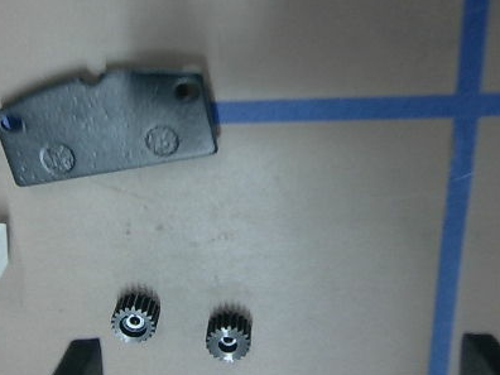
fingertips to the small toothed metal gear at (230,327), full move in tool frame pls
left by 1.4 cm, down by 4.4 cm and forward by 11.2 cm
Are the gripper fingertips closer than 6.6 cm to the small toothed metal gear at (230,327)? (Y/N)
N
